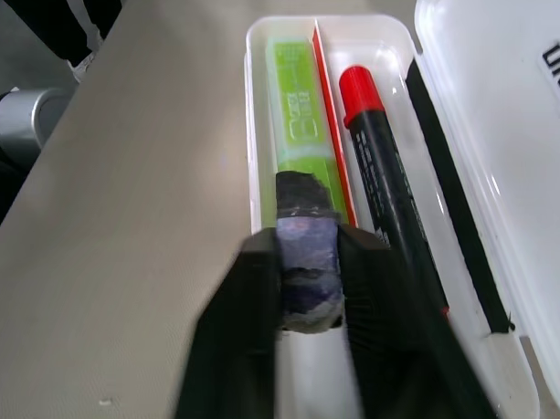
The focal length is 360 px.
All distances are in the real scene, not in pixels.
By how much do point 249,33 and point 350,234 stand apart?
0.515 ft

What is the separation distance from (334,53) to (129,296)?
0.172 m

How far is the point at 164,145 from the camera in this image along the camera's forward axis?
19.2cm

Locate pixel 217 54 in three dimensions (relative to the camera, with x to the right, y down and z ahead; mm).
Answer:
(-39, -97, 223)

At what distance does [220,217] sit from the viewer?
0.568ft

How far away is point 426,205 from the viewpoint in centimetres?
17.0

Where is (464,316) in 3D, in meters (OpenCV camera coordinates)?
(0.076, 0.044, 0.148)

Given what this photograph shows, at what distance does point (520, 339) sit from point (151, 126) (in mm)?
197

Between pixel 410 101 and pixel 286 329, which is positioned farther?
pixel 410 101

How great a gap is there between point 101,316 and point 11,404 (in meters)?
0.043

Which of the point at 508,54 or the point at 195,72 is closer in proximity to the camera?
the point at 508,54

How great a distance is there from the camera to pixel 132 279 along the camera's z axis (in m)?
0.159

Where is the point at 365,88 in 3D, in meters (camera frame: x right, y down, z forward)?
(0.041, -0.057, 0.170)

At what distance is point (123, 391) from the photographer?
5.47 inches

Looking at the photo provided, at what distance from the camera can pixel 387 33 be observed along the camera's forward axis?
0.210 m

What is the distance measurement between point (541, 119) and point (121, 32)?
235 millimetres

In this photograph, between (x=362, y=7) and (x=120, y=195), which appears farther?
(x=362, y=7)

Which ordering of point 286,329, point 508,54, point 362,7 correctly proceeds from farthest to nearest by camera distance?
1. point 362,7
2. point 508,54
3. point 286,329

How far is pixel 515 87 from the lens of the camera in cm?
13.8

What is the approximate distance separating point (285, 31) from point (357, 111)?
76mm

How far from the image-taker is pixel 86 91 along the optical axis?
0.206 m

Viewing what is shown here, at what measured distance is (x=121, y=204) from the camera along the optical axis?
175mm

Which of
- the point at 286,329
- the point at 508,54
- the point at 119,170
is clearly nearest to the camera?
the point at 286,329
